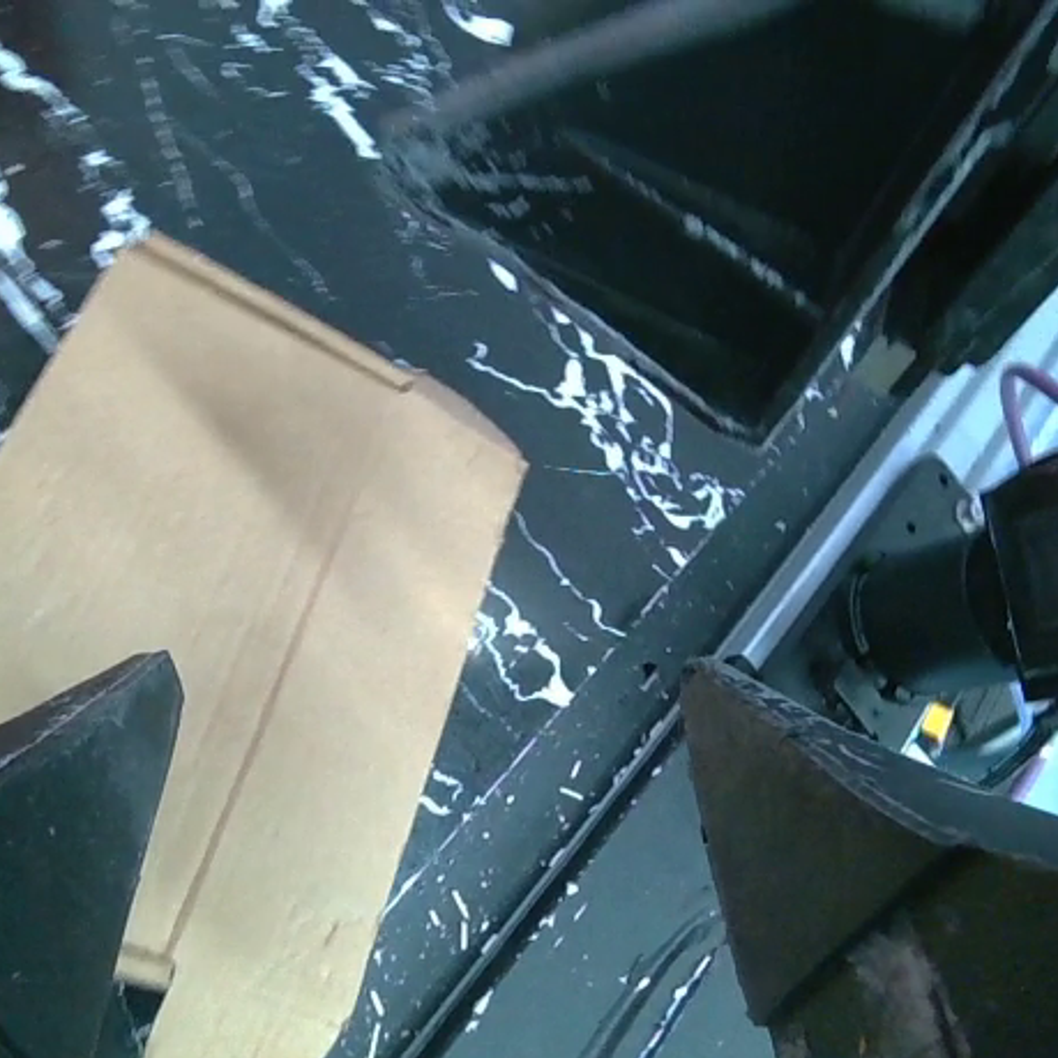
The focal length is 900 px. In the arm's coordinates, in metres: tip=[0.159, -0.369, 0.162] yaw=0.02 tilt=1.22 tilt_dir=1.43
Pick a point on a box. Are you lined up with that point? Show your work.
Box: at (224, 485)
Going straight down, the gripper lands at: (272, 742)
Error right in the image ≈ -0.019 m
Error up in the image ≈ 0.068 m
Image right, in the arm's axes = (cos(yaw), sin(yaw)) = (cos(0.02), sin(0.02)) = (1.000, 0.020)
Image up, in the arm's axes = (-sin(yaw), cos(yaw)) = (-0.020, 1.000)
Move = error right × image right + error up × image up = -0.019 × (1.000, 0.020) + 0.068 × (-0.020, 1.000) = (-0.020, 0.068) m
Target = tip + move = (0.159, -0.369) + (-0.020, 0.068) = (0.139, -0.301) m
Distance to move = √((-0.020)² + 0.068²) = 0.071 m
Lined up (within 0.02 m)? 0.071 ≥ 0.02, so no
